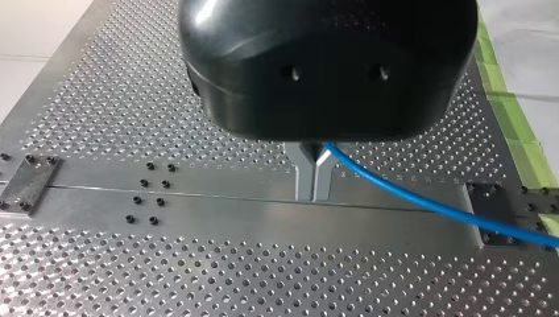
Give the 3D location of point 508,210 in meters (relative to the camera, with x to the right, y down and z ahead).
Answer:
(0.299, 0.053, 0.536)

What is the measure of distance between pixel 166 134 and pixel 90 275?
0.238 metres

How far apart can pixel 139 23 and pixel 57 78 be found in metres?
0.212

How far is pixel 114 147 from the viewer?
59.9 cm

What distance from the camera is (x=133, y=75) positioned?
0.711m

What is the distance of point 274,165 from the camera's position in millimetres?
582

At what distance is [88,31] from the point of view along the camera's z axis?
31.51 inches

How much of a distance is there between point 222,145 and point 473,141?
0.388 m

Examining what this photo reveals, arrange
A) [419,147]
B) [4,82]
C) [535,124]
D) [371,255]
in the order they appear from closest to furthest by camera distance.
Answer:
[371,255], [419,147], [535,124], [4,82]

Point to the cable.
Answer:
[429, 204]

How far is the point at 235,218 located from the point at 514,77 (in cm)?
58.2

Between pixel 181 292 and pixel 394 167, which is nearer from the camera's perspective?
pixel 181 292

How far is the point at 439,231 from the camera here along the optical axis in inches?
20.31

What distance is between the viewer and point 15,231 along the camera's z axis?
50.2 cm

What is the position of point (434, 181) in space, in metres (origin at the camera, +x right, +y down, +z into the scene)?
(0.213, 0.015, 0.569)

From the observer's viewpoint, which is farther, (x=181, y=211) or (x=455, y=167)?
(x=455, y=167)

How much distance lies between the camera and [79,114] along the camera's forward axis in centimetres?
64.4

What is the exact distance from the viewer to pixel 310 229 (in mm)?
514
